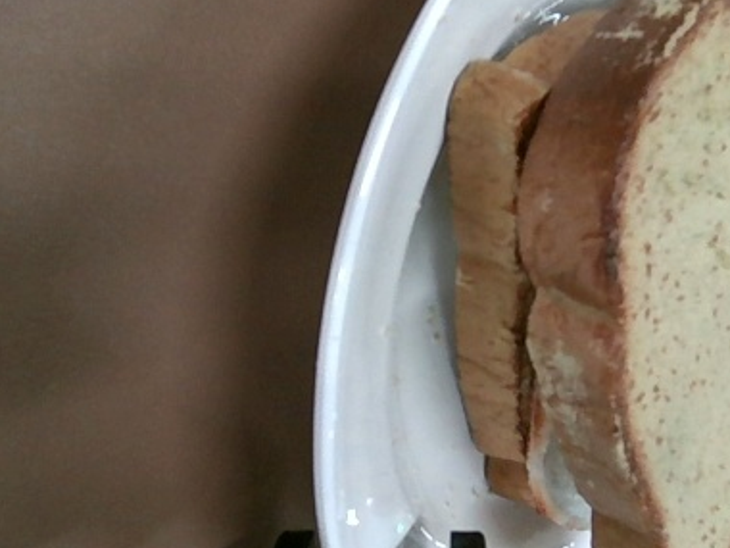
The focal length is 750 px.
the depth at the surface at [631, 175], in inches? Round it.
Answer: 5 inches
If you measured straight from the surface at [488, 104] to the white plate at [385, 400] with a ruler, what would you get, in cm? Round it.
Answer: 6 centimetres
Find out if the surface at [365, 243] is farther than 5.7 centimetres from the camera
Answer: yes
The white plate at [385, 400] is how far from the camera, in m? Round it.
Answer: 0.14 metres
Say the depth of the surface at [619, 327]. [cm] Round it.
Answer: 13 centimetres
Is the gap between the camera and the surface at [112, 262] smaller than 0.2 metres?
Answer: yes
